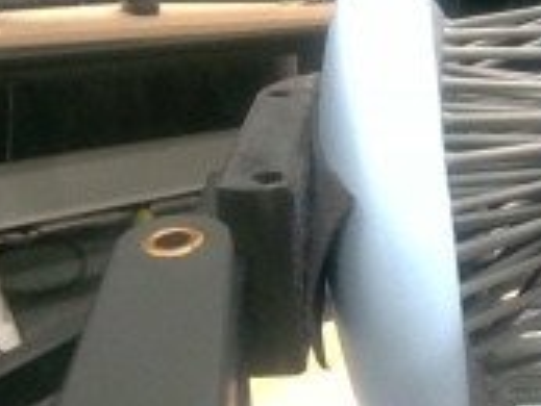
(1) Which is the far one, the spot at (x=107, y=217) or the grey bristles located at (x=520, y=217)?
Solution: the spot at (x=107, y=217)
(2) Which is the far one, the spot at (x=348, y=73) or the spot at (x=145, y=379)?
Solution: the spot at (x=348, y=73)
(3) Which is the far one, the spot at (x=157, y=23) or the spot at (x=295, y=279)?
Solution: the spot at (x=157, y=23)
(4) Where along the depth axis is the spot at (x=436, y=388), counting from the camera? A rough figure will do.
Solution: around 87 millimeters
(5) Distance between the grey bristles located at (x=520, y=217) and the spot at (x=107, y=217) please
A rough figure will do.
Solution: around 2154 millimeters
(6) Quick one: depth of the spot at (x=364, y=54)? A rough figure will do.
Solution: around 96 millimeters
